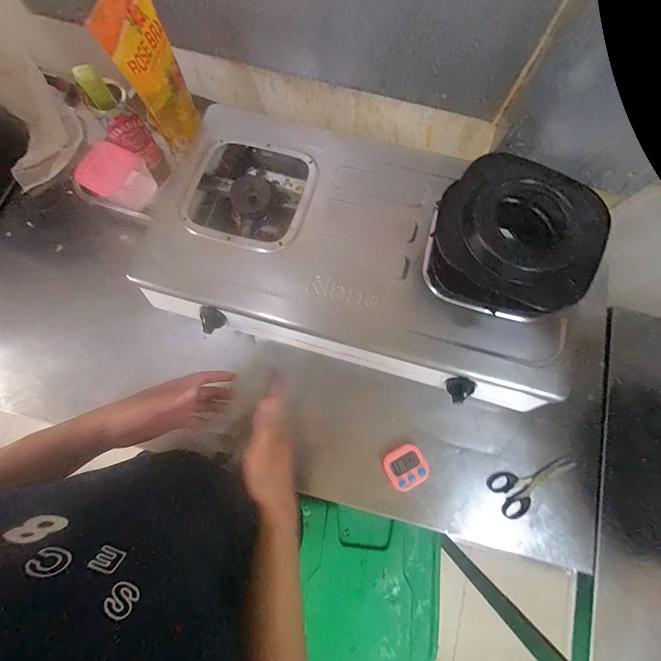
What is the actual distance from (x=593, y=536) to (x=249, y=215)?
800 mm

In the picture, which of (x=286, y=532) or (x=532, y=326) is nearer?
(x=286, y=532)

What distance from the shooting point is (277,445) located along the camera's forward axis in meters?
0.352

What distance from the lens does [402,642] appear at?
691mm

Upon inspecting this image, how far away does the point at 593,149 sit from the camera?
1.909 feet

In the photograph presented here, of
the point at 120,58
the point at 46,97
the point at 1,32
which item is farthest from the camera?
the point at 46,97

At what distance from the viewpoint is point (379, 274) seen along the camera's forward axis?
49.9 centimetres

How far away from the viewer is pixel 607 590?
634 mm

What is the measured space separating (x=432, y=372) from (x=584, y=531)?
0.379m

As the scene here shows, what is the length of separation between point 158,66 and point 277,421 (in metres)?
0.611

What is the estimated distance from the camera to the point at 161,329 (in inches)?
23.43

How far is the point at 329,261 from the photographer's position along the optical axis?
1.631ft

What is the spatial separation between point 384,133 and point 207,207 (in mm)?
472

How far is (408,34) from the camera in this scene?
61.7cm

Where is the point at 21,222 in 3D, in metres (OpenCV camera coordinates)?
(-0.617, -0.216, 0.622)

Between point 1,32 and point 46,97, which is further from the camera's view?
point 46,97

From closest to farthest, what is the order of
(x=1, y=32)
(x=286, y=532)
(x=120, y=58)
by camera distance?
(x=286, y=532), (x=120, y=58), (x=1, y=32)

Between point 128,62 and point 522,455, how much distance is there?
87.7 centimetres

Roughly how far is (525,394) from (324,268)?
14.19 inches

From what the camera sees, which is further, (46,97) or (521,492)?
(46,97)

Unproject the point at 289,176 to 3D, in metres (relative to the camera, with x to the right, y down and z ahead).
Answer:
(-0.088, -0.331, 0.669)

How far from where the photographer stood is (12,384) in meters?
0.546

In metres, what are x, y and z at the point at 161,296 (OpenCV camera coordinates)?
(-0.290, -0.058, 0.534)
